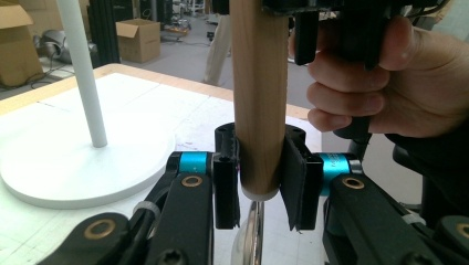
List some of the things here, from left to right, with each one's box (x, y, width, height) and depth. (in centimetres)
1. white round stand: [0, 114, 176, 95]; 28.9 cm
2. cardboard box: [116, 19, 44, 44]; 232.3 cm

